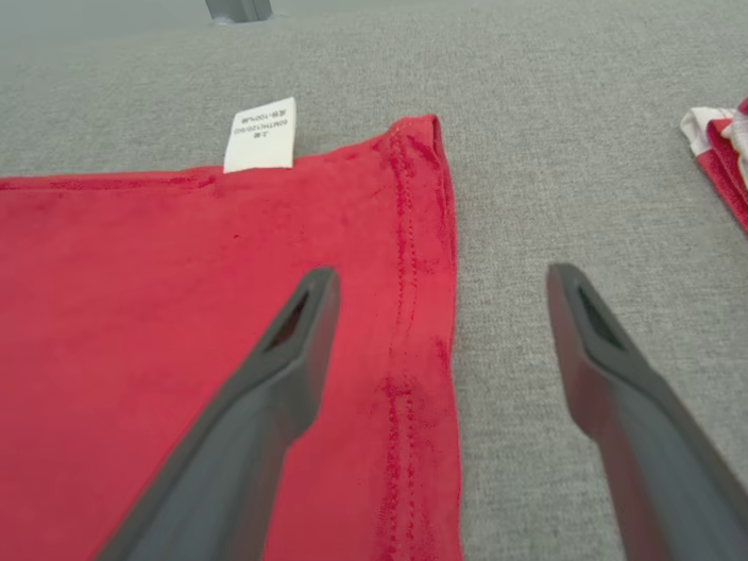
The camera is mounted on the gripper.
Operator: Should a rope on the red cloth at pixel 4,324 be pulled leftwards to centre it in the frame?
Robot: No.
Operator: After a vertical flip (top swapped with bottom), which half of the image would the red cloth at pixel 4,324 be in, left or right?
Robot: Left.
